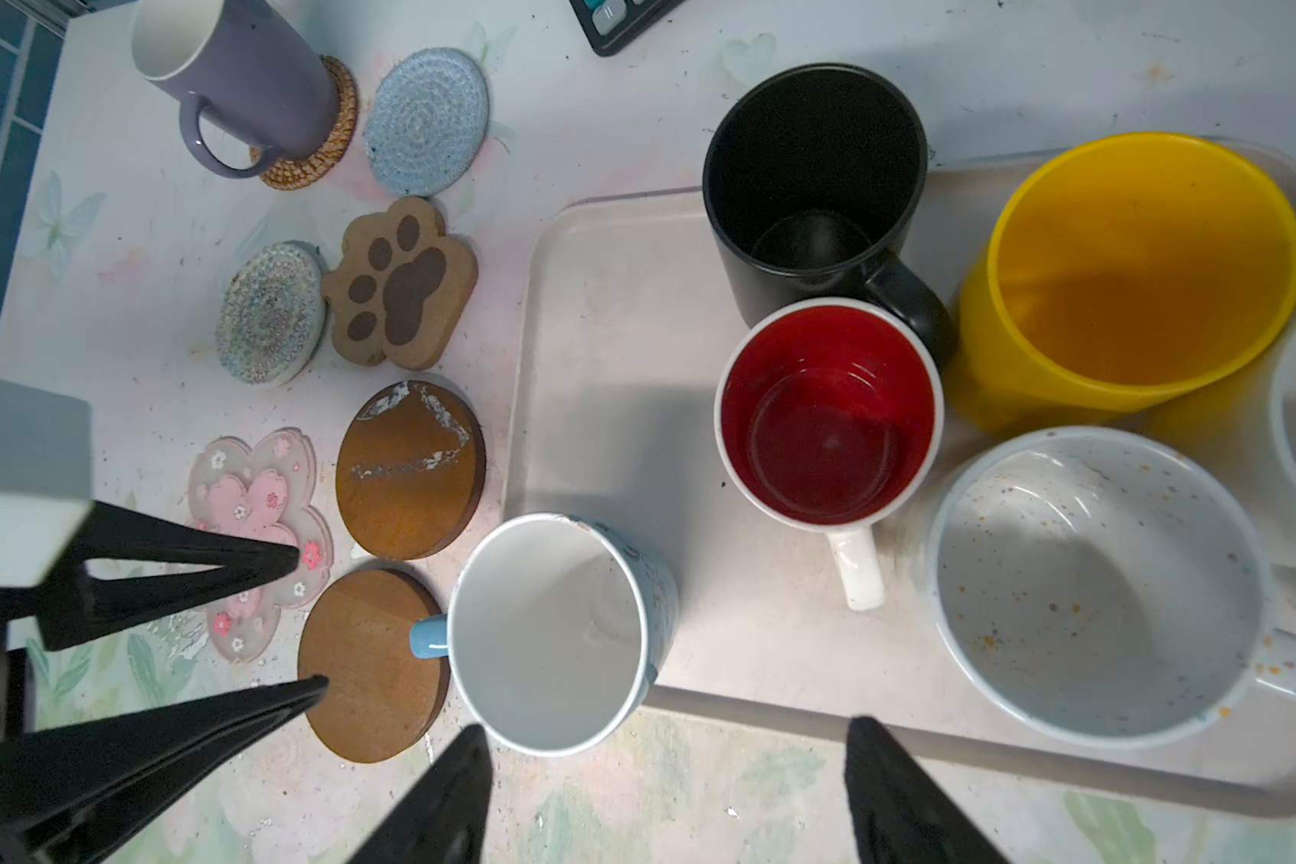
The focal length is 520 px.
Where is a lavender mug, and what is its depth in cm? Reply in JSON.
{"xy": [232, 57], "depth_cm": 33.2}
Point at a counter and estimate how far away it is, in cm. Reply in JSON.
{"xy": [152, 233], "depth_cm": 45.8}
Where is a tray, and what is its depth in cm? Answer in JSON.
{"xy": [614, 329], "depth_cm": 31.8}
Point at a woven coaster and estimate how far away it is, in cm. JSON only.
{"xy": [336, 137], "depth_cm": 40.3}
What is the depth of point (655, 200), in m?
0.311
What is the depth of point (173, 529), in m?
0.170
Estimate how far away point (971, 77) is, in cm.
28.2
